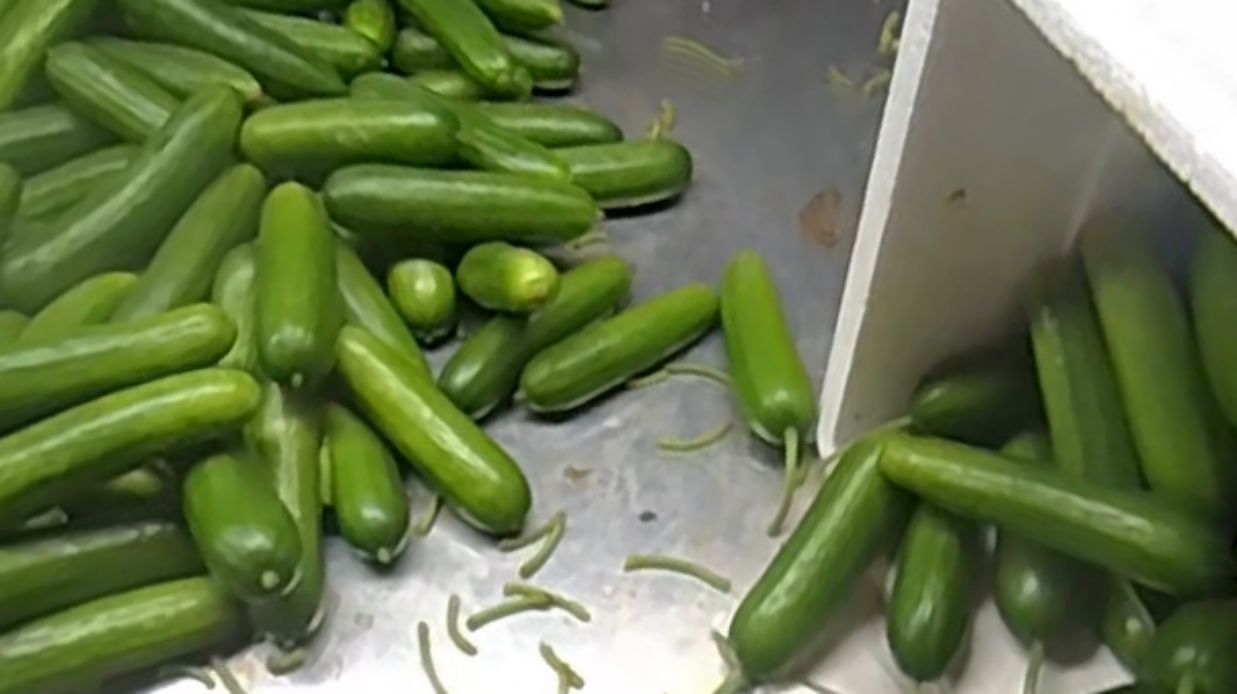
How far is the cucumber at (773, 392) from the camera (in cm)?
60.2
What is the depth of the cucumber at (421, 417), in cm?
56.0
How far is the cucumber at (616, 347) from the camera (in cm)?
61.1
